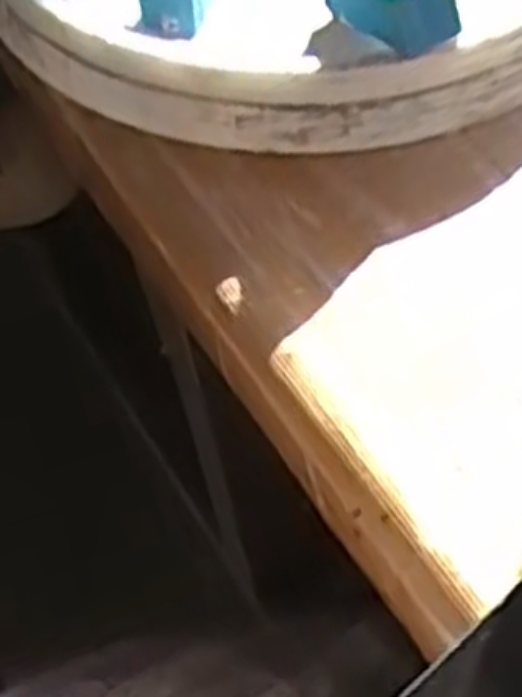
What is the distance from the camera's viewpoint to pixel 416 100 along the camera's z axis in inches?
15.74

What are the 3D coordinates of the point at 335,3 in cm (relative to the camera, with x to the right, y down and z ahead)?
(2.8, -12.7, 41.2)

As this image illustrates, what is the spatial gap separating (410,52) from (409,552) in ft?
0.559

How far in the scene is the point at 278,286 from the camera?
38.3 cm

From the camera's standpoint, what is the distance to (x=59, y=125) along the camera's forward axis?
46.6cm

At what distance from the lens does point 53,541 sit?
116.9 cm

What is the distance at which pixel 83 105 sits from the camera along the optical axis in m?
0.440

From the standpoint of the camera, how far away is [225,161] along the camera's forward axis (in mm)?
426

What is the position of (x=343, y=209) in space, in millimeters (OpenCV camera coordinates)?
(29, -49, 401)

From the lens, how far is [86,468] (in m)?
1.143

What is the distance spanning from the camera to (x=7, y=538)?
45.71 inches

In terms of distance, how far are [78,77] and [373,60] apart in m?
0.114

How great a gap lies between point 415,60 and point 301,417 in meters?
0.130

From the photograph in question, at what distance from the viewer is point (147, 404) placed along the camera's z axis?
3.635 feet

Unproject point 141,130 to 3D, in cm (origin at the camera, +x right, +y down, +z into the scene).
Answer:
(-4.5, -8.2, 42.5)

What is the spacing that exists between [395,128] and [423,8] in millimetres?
47
